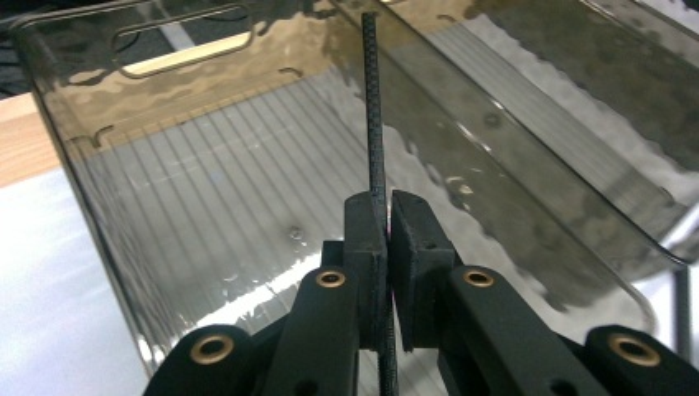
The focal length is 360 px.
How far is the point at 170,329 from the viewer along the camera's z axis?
17.5 centimetres

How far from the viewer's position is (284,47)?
25.6cm

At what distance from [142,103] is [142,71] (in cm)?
2.0

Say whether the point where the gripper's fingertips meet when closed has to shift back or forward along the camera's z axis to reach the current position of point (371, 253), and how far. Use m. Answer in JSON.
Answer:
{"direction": "back", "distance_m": 0.036}

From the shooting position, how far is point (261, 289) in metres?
0.191

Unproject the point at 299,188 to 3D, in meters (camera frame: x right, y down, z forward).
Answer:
(-0.032, -0.006, 0.225)

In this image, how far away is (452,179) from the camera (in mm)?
191

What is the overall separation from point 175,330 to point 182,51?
16.6cm

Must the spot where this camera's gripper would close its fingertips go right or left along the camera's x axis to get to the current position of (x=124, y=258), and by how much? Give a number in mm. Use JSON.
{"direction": "left", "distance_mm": 94}

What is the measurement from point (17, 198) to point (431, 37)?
332mm

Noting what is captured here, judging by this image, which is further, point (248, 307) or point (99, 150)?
point (99, 150)

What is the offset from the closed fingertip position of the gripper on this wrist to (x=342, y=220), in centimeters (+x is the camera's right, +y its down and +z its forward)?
(-1.4, 0.6, 10.5)

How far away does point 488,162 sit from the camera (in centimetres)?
16.5

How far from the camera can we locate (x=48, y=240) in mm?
190

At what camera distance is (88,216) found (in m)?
0.122

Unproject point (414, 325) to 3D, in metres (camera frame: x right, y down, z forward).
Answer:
(0.014, 0.028, 0.079)

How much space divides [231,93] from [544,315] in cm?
25.0

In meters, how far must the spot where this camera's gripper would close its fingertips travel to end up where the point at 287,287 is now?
0.099

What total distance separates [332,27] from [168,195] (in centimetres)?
15.2

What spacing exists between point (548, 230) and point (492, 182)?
0.033 m

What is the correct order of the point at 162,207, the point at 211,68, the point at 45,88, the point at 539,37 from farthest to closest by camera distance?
the point at 539,37 → the point at 211,68 → the point at 162,207 → the point at 45,88

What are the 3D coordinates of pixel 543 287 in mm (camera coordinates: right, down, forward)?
(113, 53, 208)

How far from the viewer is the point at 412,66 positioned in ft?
0.710

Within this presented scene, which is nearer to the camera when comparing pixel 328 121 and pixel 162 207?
pixel 162 207

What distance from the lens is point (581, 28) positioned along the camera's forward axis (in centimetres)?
27.7

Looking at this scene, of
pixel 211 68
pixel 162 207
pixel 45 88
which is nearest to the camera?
pixel 45 88

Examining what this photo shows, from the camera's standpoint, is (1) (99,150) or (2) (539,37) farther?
(2) (539,37)
